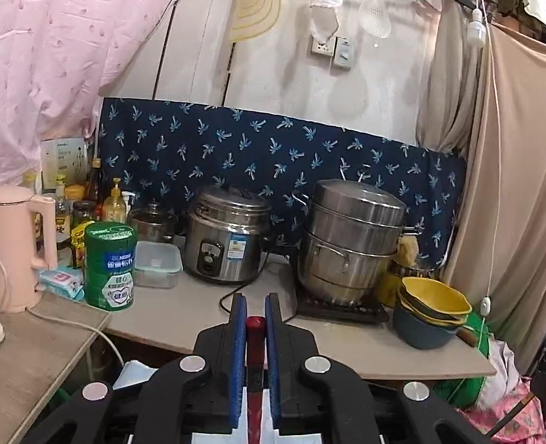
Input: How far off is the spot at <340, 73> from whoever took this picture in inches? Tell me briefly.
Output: 45.0 inches, roughly.
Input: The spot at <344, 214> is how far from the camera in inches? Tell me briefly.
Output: I'd estimate 31.4 inches.
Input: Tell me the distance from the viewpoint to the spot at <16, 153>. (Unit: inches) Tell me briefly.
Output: Somewhere near 25.4 inches.
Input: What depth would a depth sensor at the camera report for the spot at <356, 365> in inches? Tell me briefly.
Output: It's 26.8 inches away.
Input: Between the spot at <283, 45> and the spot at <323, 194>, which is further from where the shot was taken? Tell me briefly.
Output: It would be the spot at <283, 45>.
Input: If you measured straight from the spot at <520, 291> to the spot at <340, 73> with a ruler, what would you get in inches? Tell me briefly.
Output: 47.2 inches
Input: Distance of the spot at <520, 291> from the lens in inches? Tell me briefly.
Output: That's 41.2 inches.
